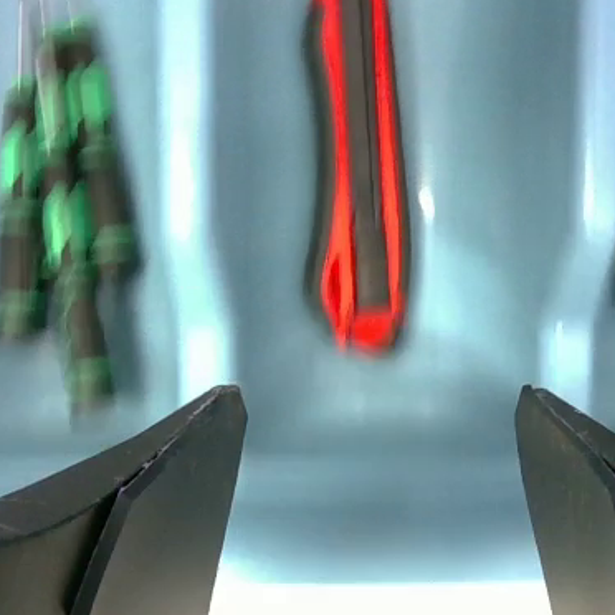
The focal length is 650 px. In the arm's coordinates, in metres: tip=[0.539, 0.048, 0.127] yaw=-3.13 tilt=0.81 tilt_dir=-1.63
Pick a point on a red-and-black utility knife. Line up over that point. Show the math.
Red-and-black utility knife: at (361, 242)
Going straight down, the gripper lands at: (362, 350)
Error right in the picture ≈ -0.001 m
Error up in the picture ≈ 0.042 m
Picture right, in the arm's axes = (cos(yaw), sin(yaw)) = (cos(-3.13), sin(-3.13)) = (-1.000, -0.012)
Picture up, in the arm's axes = (-sin(yaw), cos(yaw)) = (0.012, -1.000)
Move = error right × picture right + error up × picture up = -0.001 × (-1.000, -0.012) + 0.042 × (0.012, -1.000) = (0.002, -0.042) m
New position = tip + move = (0.539, 0.048) + (0.002, -0.042) = (0.541, 0.006) m
Distance to move = √(0.002² + (-0.042)²) = 0.042 m
Lined up already (within 0.02 m)? 0.042 ≥ 0.02, so no
